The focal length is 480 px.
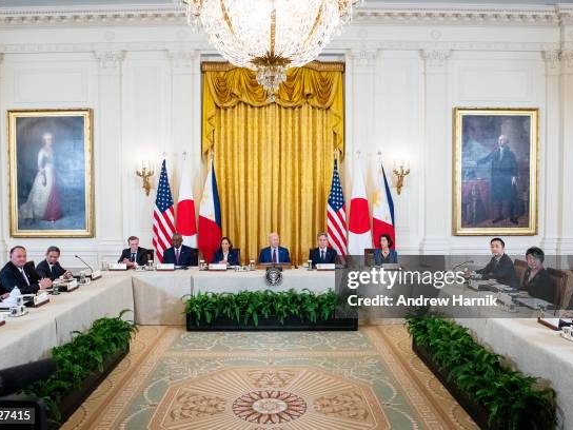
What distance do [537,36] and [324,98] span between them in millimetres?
4190

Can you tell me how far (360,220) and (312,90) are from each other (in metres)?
2.64

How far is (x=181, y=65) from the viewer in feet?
29.7

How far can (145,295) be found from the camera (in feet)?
23.6

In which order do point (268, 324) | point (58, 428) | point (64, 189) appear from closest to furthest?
point (58, 428) < point (268, 324) < point (64, 189)

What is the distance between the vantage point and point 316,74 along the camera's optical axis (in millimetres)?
9209

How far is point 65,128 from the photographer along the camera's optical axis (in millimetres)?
9083

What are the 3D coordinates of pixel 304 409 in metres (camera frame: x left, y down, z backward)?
(-0.17, 1.75, -4.33)

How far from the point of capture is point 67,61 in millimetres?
9099

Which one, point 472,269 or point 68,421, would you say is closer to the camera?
point 68,421

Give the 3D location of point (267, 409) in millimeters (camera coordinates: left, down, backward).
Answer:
(176, 1746, -4322)

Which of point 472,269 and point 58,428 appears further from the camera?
point 472,269

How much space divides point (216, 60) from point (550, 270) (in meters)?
6.65

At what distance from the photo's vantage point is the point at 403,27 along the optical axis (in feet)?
30.0

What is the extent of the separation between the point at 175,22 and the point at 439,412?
7939 mm

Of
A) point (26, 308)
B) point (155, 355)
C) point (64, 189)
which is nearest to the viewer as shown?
point (26, 308)

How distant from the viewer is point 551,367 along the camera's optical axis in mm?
3537

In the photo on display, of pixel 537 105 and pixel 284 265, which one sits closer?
pixel 284 265

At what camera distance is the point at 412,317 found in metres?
6.08

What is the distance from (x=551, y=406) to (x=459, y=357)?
111 cm

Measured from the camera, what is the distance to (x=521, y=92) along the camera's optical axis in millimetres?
9286

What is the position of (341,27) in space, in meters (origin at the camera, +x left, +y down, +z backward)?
(-0.59, -1.99, -5.15)

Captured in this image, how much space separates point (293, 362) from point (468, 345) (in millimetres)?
1956
